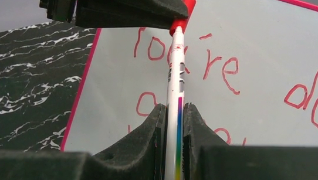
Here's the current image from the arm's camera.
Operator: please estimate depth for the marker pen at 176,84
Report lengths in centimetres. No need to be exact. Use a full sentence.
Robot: The estimated depth of the marker pen at 176,84 from the camera is 15cm.
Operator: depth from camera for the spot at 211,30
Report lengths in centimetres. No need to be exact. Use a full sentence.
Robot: In camera coordinates, the spot at 211,30 has a depth of 29cm.
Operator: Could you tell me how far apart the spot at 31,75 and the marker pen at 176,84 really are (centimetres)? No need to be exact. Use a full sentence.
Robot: The spot at 31,75 and the marker pen at 176,84 sit about 48cm from each other.
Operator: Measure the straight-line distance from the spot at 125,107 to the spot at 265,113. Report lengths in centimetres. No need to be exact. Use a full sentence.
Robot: The direct distance between the spot at 125,107 and the spot at 265,113 works out to 17cm.
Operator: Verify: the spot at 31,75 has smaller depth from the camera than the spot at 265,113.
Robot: no
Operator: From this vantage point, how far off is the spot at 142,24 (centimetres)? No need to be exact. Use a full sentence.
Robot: The spot at 142,24 appears at a camera distance of 20cm.
